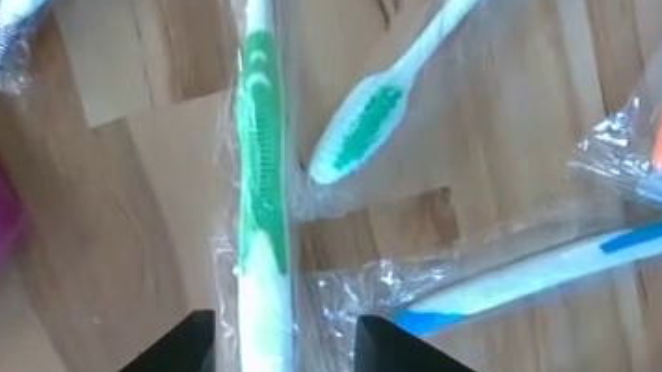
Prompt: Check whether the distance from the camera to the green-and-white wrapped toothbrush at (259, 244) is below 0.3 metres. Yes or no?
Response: yes

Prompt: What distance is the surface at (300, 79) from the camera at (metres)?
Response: 0.158

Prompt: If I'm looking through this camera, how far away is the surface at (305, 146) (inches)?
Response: 6.2

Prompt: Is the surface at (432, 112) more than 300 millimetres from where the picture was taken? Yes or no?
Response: no

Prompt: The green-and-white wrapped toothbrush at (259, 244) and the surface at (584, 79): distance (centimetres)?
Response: 9.4

